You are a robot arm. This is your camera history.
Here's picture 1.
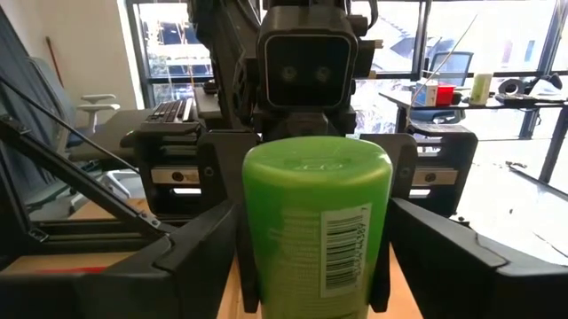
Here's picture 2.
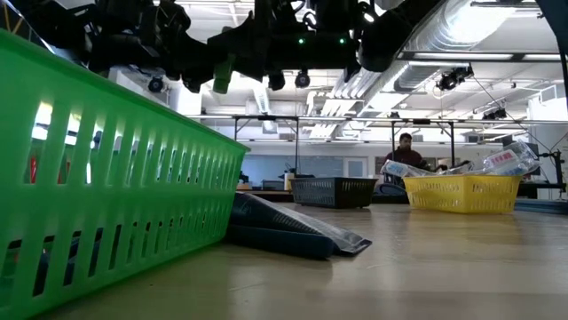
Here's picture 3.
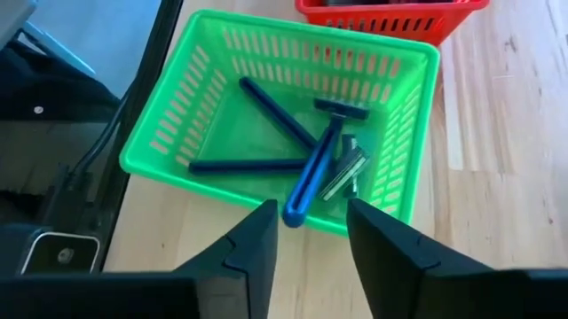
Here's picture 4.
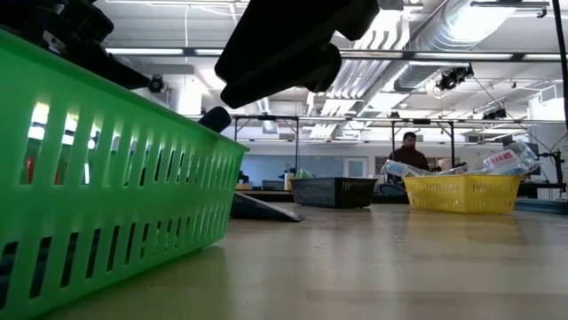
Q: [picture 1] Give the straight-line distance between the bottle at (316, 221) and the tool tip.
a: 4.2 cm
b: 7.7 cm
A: a: 4.2 cm
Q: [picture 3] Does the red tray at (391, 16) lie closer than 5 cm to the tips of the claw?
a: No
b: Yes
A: a: No
